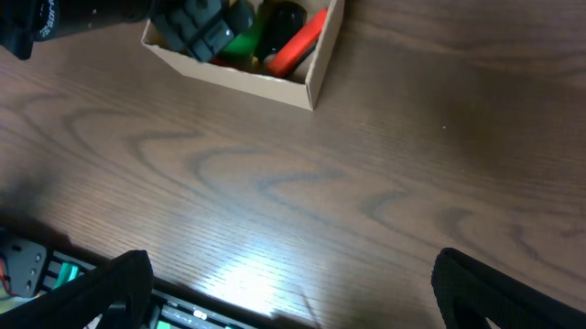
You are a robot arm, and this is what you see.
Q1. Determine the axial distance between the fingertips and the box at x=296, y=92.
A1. 25.3 cm

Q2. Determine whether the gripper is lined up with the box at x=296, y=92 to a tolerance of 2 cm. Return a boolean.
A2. true

